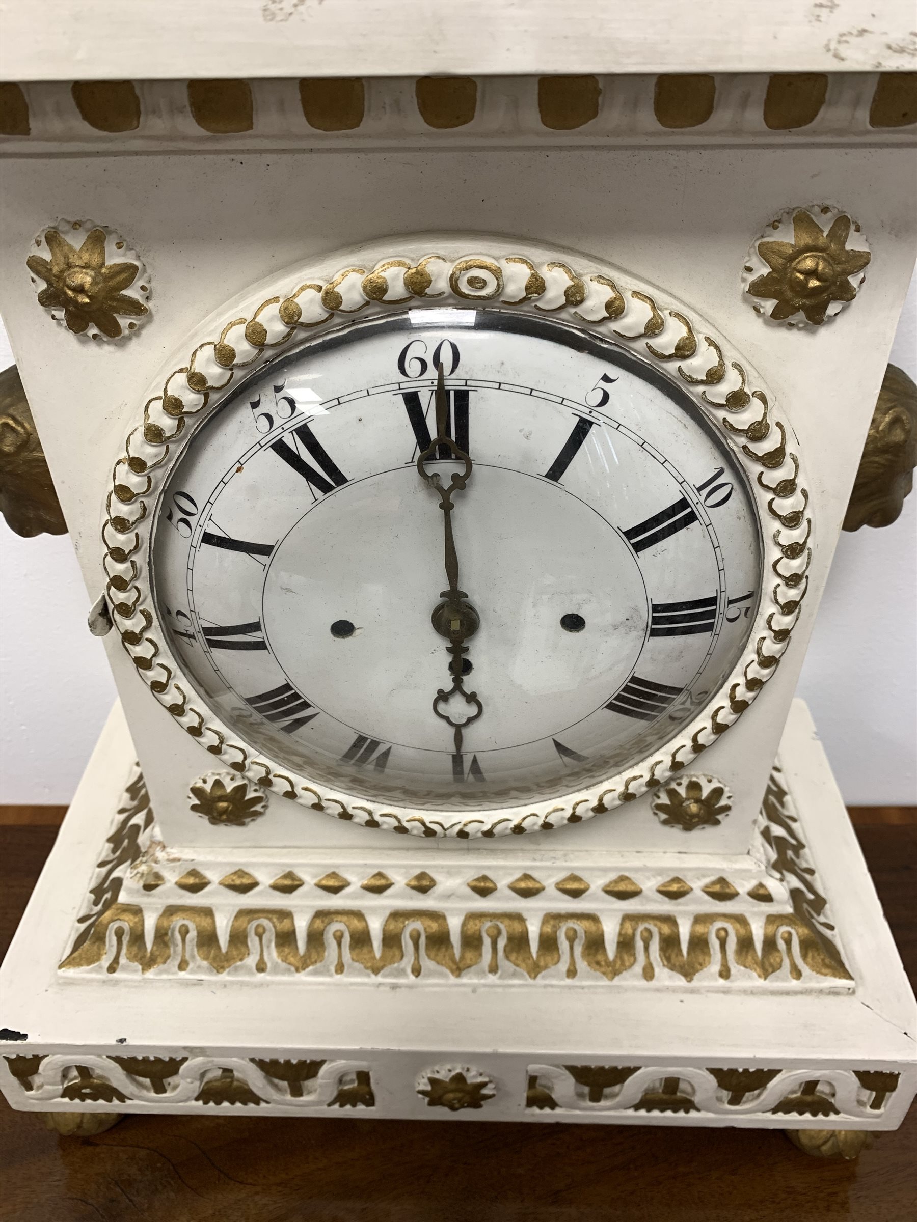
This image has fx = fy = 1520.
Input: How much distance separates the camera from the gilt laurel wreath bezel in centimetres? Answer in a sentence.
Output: Along the camera's viewing axis, the gilt laurel wreath bezel is 43.5 cm out.
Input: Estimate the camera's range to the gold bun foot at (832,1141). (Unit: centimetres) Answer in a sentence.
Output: From the lens, the gold bun foot at (832,1141) is about 55.6 cm away.
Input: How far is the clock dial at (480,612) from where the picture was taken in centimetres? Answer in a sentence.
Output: In camera coordinates, the clock dial at (480,612) has a depth of 49.1 cm.
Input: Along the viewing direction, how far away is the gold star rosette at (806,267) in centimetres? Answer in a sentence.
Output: The gold star rosette at (806,267) has a depth from the camera of 43.6 cm.
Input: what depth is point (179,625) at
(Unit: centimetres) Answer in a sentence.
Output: Measured from the camera, point (179,625) is 50.2 cm away.
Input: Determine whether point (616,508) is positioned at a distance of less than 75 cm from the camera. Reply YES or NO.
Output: YES.
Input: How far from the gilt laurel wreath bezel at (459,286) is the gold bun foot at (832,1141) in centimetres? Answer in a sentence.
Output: The distance of the gold bun foot at (832,1141) from the gilt laurel wreath bezel at (459,286) is about 34.1 cm.
